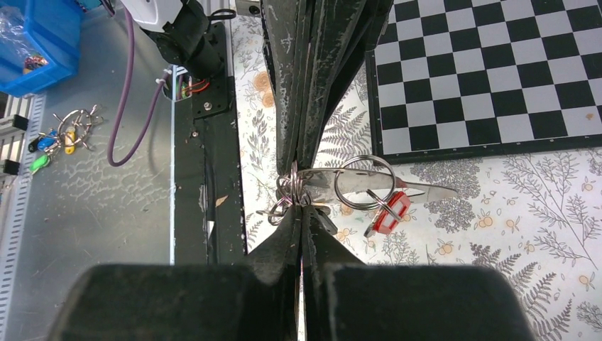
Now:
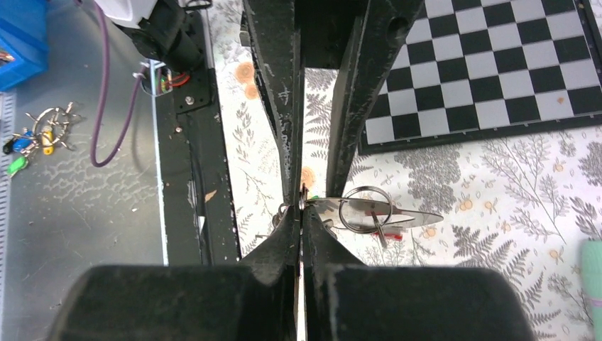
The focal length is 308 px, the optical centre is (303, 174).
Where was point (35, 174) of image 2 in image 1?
[55, 172]
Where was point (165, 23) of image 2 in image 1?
[189, 29]
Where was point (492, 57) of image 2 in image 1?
[515, 70]
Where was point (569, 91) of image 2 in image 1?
[598, 107]
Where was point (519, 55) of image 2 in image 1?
[544, 69]
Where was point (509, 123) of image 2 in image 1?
[533, 138]
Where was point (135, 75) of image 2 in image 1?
[157, 81]
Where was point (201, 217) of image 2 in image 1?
[211, 222]
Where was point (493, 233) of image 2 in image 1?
[515, 253]
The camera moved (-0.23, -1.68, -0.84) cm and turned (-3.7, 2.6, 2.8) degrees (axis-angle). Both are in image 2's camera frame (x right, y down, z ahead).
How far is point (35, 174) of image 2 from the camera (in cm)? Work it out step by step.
Match in image 1: (55, 172)
Lens distortion: small
Without the rotation = (55, 172) rotated by (3.7, -2.6, -2.8) degrees = (30, 165)
Parallax in y = 165 - 174 = -9 px, too small to triangulate
Estimated depth ≈ 59.3 cm
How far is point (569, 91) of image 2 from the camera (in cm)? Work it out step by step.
Match in image 1: (598, 107)
Lens distortion: small
Without the rotation = (598, 107) rotated by (3.7, -2.6, -2.8) degrees = (573, 75)
Parallax in y = 75 - 91 = -16 px
Pixels from centre = 75 - 174 = -99 px
Depth = (focal length × move down - pixels from centre × move ahead) / parallax = (308 × (-1.68) - (-99) × (-0.84)) / (-16) = (-517.44 - 83.16) / (-16) = -600.6 / (-16) = 37.5 cm
